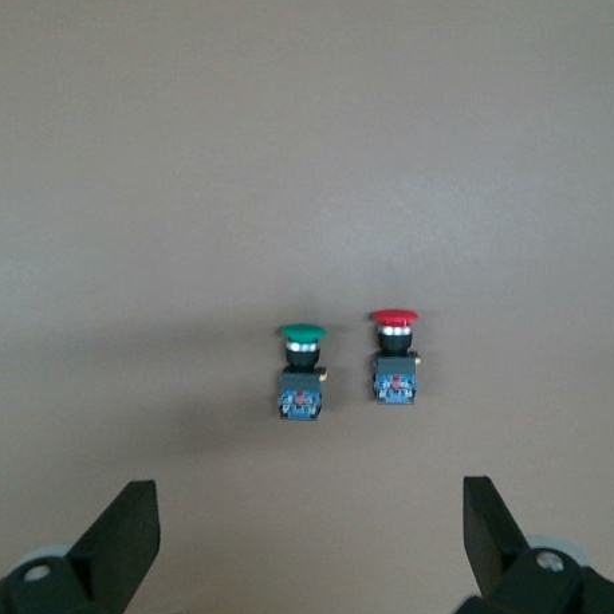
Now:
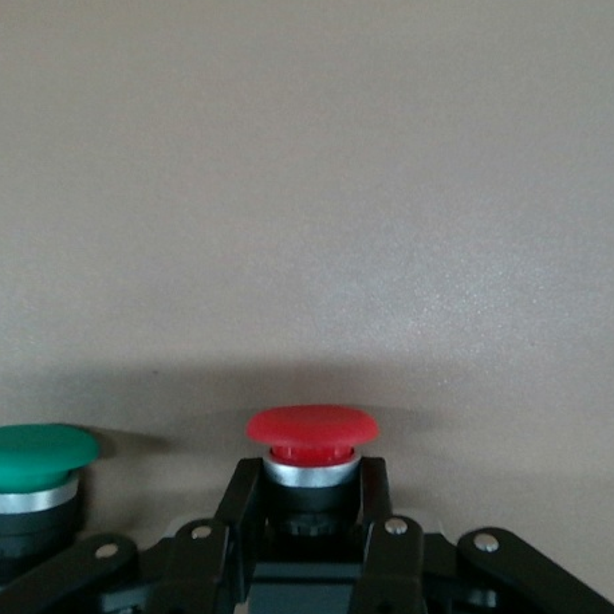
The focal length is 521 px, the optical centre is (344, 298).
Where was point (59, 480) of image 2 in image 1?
[315, 340]
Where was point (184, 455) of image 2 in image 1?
[352, 330]
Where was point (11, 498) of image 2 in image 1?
[304, 345]
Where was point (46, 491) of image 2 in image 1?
[313, 344]
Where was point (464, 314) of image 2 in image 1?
[457, 271]
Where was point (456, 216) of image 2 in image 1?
[453, 233]
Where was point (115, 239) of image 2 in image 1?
[318, 248]
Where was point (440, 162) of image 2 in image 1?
[446, 211]
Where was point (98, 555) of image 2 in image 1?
on the gripper
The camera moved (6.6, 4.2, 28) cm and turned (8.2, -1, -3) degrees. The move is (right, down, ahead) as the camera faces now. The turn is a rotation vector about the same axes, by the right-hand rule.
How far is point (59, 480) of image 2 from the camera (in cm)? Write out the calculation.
In image 1: (315, 340)
Lens distortion: small
Corrected for the turn = (315, 340) rotated by (-8.2, 1, 3) degrees = (319, 415)
Shift in x = 319 - 59 = 260 px
Pixels from centre = 319 - 344 = -25 px
Depth = (focal length * move right - pixels from centre * move ahead) / shift = (521 * 6.6 - (-25) * 28) / 260 = (3438.6 - (-700)) / 260 = 4138.6 / 260 = 15.9 cm
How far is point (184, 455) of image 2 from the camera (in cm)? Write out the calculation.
In image 1: (352, 330)
Lens distortion: small
Corrected for the turn = (352, 330) rotated by (-8.2, 1, 3) degrees = (358, 407)
Shift in x = 358 - 184 = 174 px
Pixels from centre = 358 - 344 = 14 px
Depth = (focal length * move right - pixels from centre * move ahead) / shift = (521 * 6.6 - 14 * 28) / 174 = (3438.6 - 392) / 174 = 3046.6 / 174 = 17.5 cm
